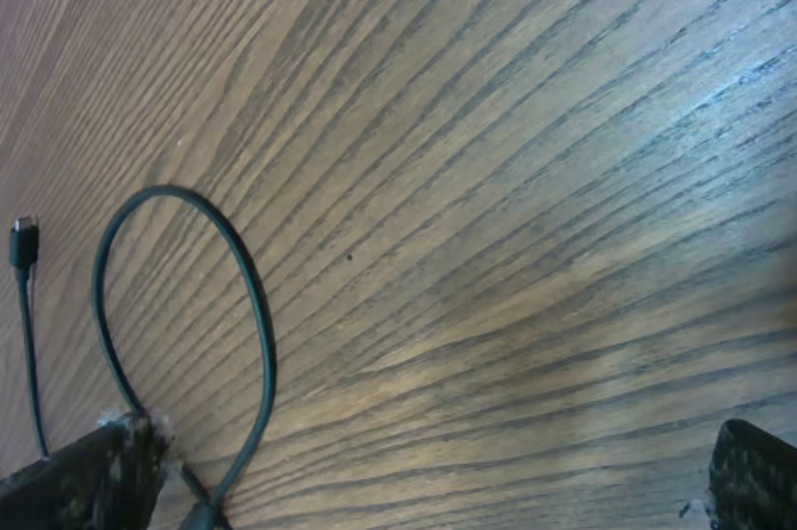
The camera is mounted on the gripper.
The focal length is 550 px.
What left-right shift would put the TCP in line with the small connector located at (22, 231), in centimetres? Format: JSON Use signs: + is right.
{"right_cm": -23.9}
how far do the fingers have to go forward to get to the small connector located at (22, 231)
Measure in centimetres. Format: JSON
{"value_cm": 20.7}
